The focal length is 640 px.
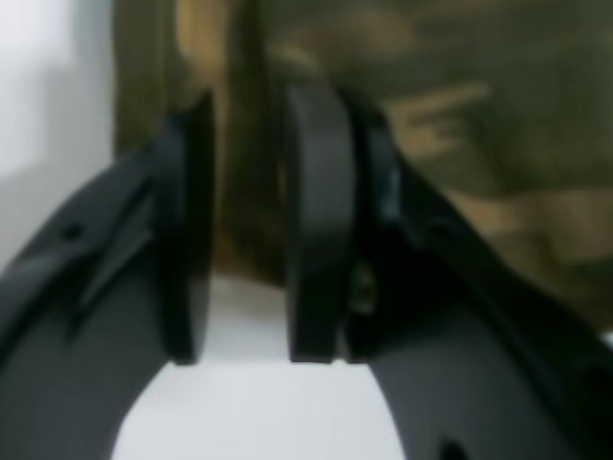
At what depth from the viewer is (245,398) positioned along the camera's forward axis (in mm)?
166

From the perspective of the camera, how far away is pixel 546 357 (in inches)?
2.61

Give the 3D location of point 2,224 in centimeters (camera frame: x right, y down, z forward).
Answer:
(-7.5, -0.1, 15.4)

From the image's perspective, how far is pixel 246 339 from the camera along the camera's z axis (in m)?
0.160

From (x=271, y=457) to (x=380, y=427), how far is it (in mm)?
29

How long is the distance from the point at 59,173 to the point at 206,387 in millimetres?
65

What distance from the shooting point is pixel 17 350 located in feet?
0.211

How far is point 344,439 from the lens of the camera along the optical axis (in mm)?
170

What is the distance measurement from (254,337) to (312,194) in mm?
79

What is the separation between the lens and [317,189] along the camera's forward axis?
88 millimetres

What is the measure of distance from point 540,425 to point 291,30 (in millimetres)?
92

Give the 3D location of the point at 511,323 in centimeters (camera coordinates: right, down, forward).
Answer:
(2.1, 1.0, 7.0)

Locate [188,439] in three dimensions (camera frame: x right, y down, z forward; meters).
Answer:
(-0.031, 0.053, 0.169)

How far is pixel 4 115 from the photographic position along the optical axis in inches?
5.85

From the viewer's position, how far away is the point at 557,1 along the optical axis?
0.146 meters

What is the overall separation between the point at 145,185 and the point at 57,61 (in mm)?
74

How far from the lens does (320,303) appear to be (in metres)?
0.093
